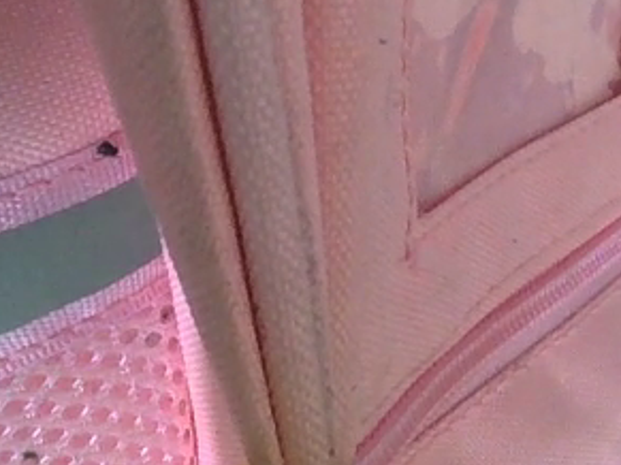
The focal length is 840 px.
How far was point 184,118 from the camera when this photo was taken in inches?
2.74

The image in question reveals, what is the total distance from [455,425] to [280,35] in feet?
0.38

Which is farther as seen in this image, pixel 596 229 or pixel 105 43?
pixel 596 229

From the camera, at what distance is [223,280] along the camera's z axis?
7.3 cm

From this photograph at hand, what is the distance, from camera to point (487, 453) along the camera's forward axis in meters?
0.18

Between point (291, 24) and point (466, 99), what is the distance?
9.7 cm

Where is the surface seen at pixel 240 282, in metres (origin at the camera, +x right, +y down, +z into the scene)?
(-0.006, 0.004, 0.074)

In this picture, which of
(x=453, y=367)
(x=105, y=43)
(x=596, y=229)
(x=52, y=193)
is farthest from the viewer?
(x=596, y=229)

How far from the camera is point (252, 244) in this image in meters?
0.07

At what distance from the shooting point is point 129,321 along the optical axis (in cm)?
11.0

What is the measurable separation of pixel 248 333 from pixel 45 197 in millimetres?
39

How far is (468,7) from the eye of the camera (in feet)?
0.52

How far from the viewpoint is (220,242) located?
0.238 feet

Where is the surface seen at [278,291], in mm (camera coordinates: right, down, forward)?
(-3, 5, 73)

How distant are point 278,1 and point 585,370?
6.61 inches

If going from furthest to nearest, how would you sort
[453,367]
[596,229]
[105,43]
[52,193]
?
[596,229]
[453,367]
[52,193]
[105,43]

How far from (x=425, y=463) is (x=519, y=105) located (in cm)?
7.7

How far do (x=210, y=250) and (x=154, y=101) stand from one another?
0.54 inches

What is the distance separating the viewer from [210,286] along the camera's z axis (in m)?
0.07

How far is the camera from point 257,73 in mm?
68

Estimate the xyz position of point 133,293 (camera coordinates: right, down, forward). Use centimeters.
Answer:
(-2.3, 0.8, 11.0)

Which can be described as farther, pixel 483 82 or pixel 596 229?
pixel 596 229
